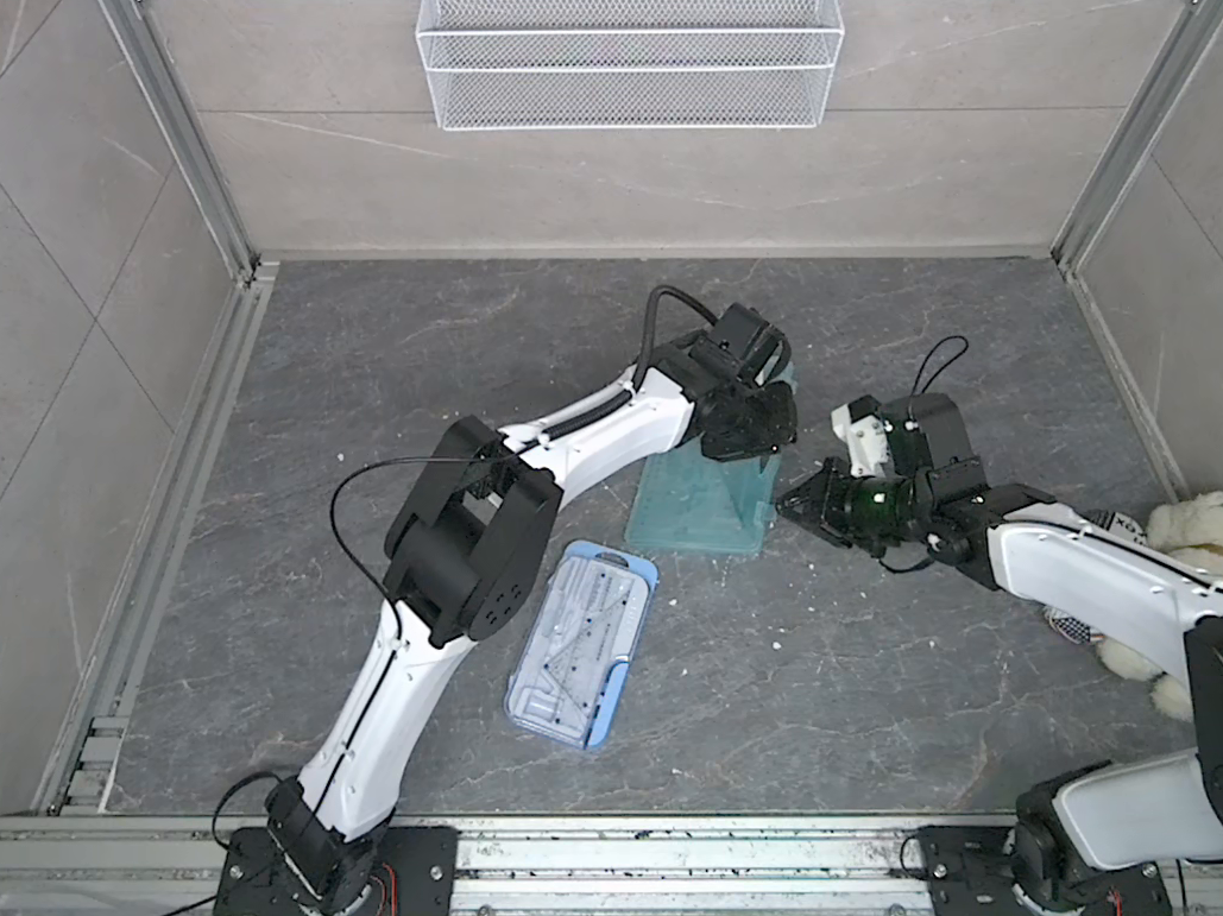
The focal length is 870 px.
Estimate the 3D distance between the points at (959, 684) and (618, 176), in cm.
72.4
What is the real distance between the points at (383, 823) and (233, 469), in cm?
49.6
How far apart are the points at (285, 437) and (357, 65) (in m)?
0.456
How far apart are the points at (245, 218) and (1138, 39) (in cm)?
117.4
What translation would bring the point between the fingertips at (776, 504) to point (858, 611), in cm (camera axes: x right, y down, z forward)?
8.8, 11.4, 1.0
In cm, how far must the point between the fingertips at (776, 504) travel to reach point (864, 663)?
17.8
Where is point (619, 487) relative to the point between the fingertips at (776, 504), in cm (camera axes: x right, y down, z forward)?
-16.1, 0.1, 10.1
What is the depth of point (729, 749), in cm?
82.2
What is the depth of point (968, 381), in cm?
109.3
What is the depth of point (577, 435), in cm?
62.2
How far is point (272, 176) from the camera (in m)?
1.167
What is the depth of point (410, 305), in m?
1.179
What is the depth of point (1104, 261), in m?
1.241
